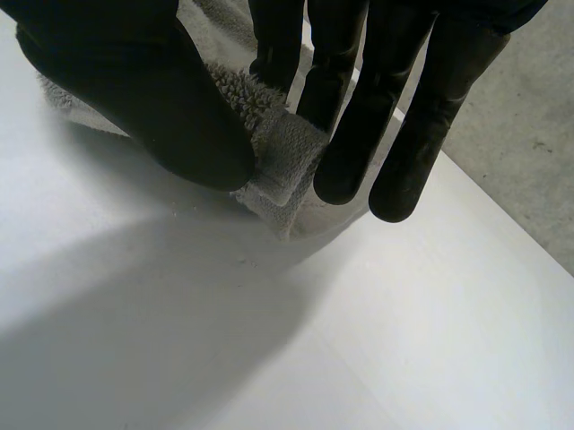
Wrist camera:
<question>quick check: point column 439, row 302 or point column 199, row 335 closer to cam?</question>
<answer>Point column 199, row 335.</answer>
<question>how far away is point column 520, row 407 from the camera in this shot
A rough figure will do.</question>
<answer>Approximately 24cm.</answer>
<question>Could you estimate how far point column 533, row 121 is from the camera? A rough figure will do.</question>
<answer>Approximately 55cm.</answer>
